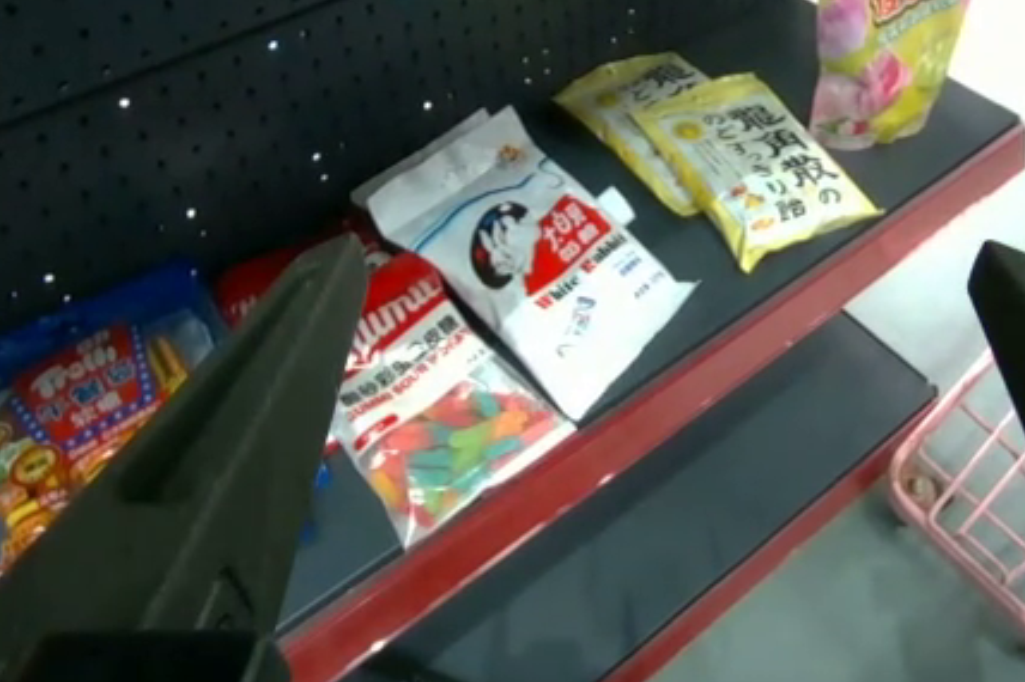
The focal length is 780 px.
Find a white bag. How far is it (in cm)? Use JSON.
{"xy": [484, 206], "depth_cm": 55.6}
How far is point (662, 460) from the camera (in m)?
0.891
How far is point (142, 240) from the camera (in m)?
0.543
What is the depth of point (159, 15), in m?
0.471
